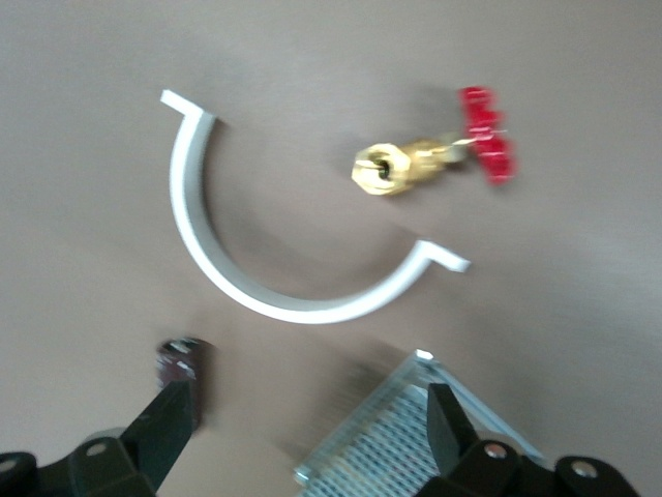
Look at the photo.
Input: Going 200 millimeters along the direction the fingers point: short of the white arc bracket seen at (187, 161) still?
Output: no
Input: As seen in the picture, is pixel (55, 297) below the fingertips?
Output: no
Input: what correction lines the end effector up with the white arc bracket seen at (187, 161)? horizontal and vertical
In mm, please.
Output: left: 78 and up: 111
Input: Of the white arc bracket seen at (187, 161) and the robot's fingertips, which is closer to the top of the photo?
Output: the white arc bracket seen at (187, 161)
